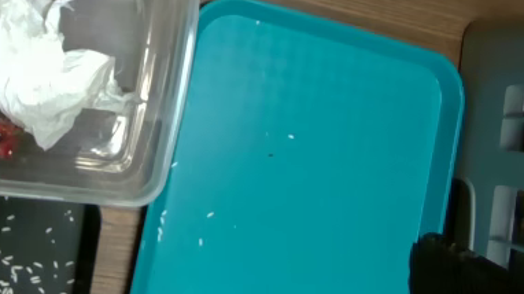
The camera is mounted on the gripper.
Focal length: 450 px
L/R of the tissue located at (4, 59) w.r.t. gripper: left
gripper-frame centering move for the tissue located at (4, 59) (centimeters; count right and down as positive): -13.3, 3.9
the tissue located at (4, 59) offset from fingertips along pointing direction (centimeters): 20.9
